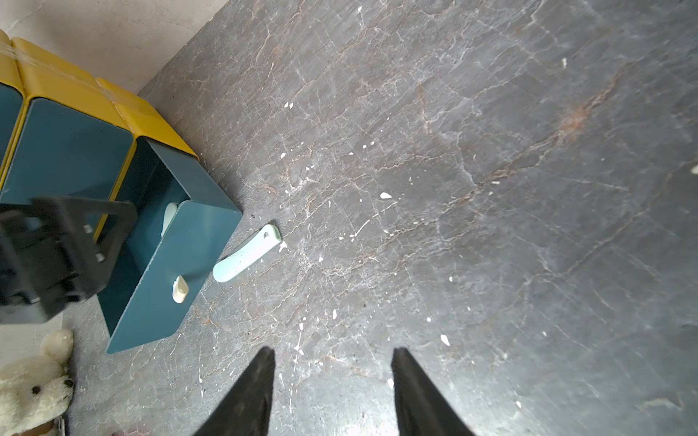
Prompt: What's the distance from the claw tips to the teal drawer at [156, 264]?
(A) 4.1 inches (B) 8.8 inches
Response: (B)

